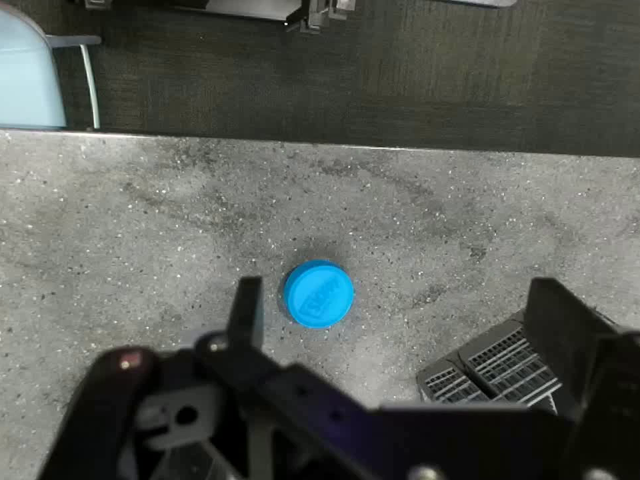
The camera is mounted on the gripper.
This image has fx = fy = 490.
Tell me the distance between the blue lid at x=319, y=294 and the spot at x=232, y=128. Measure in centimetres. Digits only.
92
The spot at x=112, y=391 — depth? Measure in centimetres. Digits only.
10
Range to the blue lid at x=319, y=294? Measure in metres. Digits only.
0.52
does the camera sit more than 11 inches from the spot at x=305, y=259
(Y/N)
Y
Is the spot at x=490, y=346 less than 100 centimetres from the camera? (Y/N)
Y
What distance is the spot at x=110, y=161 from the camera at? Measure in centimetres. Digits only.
43
